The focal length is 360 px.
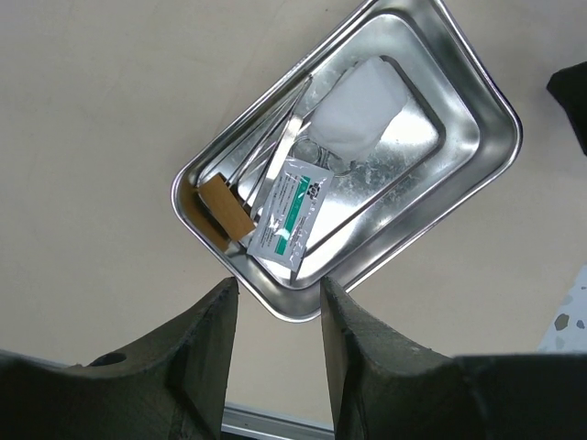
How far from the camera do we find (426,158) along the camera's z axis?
1.002ft

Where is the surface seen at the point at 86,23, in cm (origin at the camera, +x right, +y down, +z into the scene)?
(-16.4, -15.4, 27.2)

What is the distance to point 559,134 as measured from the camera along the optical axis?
303mm

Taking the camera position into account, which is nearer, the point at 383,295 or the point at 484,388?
the point at 484,388

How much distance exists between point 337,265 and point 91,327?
243mm

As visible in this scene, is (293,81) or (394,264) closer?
(293,81)

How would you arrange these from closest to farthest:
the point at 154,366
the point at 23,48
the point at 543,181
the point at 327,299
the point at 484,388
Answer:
the point at 484,388 < the point at 154,366 < the point at 327,299 < the point at 23,48 < the point at 543,181

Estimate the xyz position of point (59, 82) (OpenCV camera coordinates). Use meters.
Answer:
(-0.192, -0.112, 0.283)

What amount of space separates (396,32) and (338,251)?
18.7 cm

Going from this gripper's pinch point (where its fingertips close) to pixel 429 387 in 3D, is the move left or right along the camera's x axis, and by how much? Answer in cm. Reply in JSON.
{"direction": "right", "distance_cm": 2.3}

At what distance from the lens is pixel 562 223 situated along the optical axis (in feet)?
1.067

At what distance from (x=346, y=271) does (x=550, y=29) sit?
0.258m

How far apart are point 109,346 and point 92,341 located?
1.7 centimetres

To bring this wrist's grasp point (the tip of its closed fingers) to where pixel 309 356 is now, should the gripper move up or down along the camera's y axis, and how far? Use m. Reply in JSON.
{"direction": "down", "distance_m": 0.108}

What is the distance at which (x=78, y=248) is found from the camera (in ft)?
1.047

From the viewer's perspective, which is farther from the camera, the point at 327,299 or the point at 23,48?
the point at 23,48

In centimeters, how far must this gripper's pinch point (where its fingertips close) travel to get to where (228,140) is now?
18.2

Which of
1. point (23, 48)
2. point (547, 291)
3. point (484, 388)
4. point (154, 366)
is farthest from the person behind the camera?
point (547, 291)

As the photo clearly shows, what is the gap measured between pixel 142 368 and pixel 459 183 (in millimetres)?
304

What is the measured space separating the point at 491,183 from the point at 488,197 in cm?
1.2

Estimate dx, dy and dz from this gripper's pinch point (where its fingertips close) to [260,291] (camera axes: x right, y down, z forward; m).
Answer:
(-0.026, 0.035, 0.166)

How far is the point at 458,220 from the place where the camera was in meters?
0.321

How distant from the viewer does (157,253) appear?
12.69 inches

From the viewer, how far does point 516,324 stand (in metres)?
0.353

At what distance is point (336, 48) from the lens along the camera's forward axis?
0.923 feet

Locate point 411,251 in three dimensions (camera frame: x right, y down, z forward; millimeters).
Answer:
(103, 26, 329)

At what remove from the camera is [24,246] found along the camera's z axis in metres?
0.317
